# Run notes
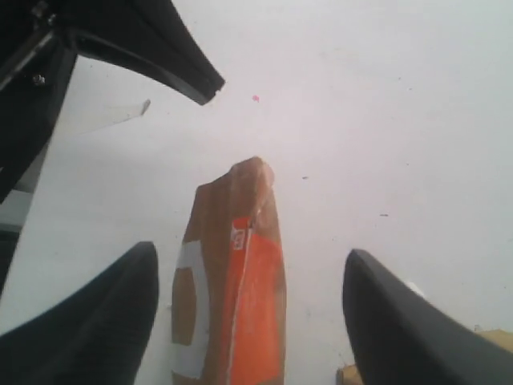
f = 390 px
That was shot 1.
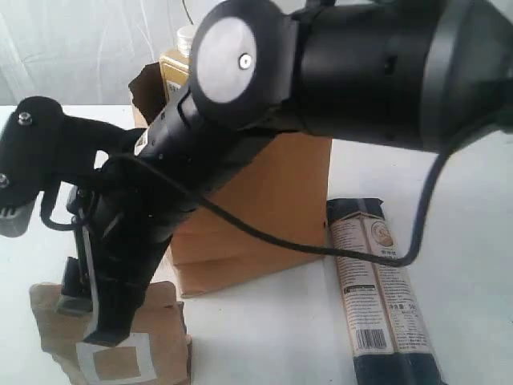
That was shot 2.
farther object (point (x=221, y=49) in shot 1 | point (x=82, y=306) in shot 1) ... Point (x=221, y=49) in shot 1.
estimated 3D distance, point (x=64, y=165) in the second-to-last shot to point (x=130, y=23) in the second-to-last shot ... 19.3 cm.
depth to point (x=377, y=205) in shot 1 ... 35.6 cm.
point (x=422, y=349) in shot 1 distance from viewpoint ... 7.3 cm.
